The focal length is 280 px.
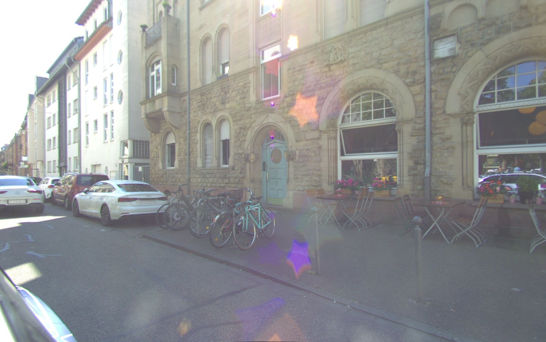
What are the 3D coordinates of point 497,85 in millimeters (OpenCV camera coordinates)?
(4878, -1799, 6232)

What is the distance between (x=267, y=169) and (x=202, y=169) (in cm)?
387

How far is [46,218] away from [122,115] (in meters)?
11.0

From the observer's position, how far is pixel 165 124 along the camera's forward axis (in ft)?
51.2

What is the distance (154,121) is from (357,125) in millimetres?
12105

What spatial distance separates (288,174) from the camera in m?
9.81

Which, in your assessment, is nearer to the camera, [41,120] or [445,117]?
[445,117]

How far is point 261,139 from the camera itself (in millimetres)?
10965

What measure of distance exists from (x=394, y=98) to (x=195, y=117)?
9257mm

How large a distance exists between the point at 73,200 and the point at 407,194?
1129 centimetres

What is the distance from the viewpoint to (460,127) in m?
6.42

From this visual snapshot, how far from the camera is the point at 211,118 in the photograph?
12747 millimetres

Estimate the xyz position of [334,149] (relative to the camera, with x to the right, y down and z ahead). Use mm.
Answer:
(1869, -630, 8686)

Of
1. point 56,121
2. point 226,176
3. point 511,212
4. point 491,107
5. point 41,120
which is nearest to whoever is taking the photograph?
point 511,212

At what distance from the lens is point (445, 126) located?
261 inches

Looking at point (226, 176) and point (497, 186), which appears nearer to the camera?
point (497, 186)

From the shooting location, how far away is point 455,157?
6.53 meters

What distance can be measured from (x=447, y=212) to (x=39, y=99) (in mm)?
48899

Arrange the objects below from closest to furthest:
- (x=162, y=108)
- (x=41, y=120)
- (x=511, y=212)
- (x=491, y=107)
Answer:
(x=511, y=212)
(x=491, y=107)
(x=162, y=108)
(x=41, y=120)

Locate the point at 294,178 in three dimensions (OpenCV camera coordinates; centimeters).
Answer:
(73, 25, 958)

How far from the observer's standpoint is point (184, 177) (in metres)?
14.3

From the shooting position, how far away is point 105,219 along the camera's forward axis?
28.5 ft

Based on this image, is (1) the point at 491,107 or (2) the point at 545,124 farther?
(2) the point at 545,124
